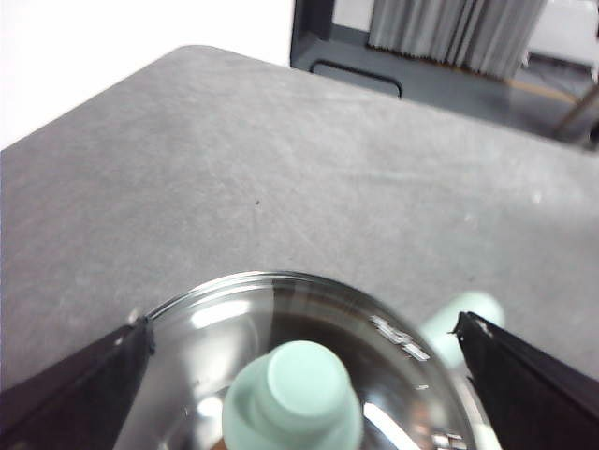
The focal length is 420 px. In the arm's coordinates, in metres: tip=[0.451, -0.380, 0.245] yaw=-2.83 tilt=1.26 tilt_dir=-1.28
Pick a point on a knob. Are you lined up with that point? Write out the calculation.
Knob: pixel (298, 397)
Where the gripper would land if lowered vertically: (305, 373)
Offset right in the image ≈ -0.002 m
Offset up in the image ≈ -0.008 m
Image right, in the arm's axes = (cos(yaw), sin(yaw)) = (cos(-2.83), sin(-2.83)) = (-0.952, -0.307)
Image up, in the arm's axes = (-sin(yaw), cos(yaw)) = (0.307, -0.952)
Move = offset right × image right + offset up × image up = -0.002 × (-0.952, -0.307) + (-0.008) × (0.307, -0.952) = (-0.001, 0.008) m
Target = tip + move = (0.451, -0.380) + (-0.001, 0.008) = (0.450, -0.372) m
Distance to move = √((-0.001)² + 0.008²) = 0.008 m
Lined up (within 0.02 m)? 0.008 < 0.02, so yes
